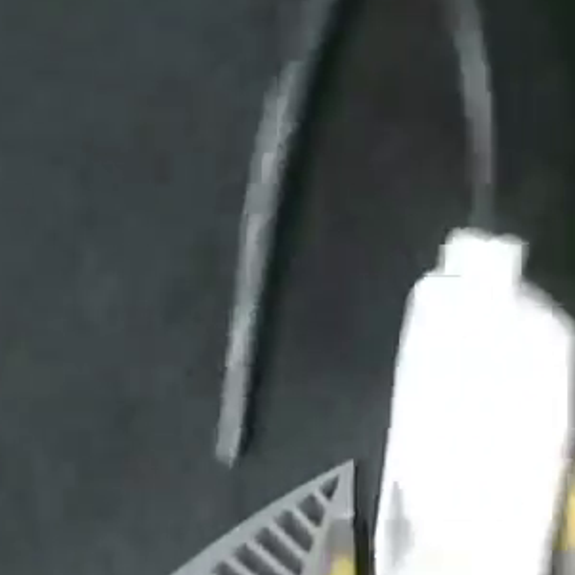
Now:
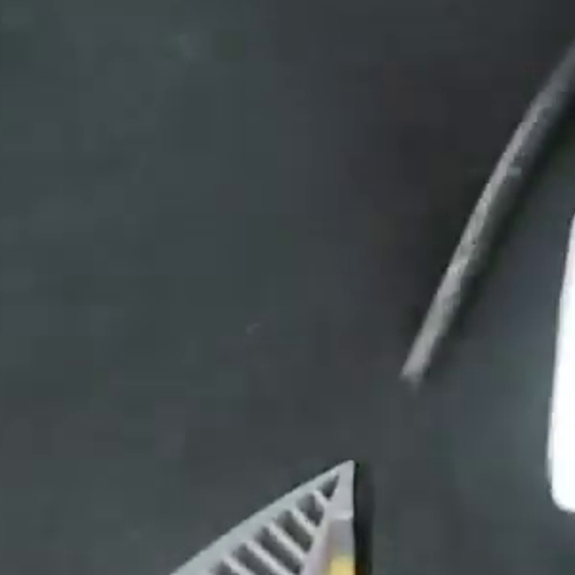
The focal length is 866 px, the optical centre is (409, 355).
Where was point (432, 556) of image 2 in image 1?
out of view
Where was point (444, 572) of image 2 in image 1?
out of view
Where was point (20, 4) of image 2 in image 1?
out of view
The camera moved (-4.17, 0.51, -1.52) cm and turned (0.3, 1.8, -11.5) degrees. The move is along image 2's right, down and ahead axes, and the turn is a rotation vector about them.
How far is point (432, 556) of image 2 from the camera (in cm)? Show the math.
Match in image 1: out of view, so can't triangulate
Depth by eye ≈ 16.7 cm
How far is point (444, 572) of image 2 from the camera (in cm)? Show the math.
Match in image 1: out of view, so can't triangulate
Depth by eye ≈ 16.7 cm
